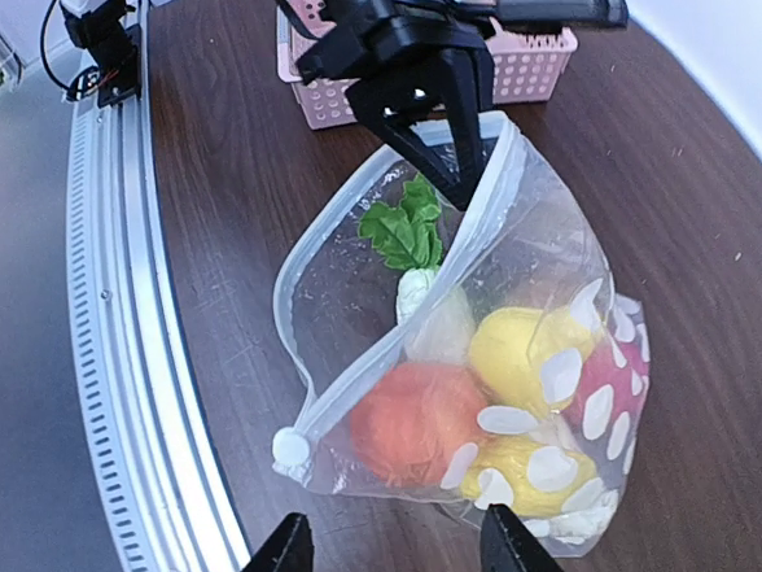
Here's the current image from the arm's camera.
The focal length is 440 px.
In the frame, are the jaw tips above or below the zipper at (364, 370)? below
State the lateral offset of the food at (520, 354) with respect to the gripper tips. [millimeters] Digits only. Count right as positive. 56
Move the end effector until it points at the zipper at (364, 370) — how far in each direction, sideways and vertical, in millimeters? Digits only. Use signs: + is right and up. (-11, 1)
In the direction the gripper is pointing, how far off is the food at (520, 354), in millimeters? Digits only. 100
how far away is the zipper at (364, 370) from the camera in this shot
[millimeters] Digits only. 152
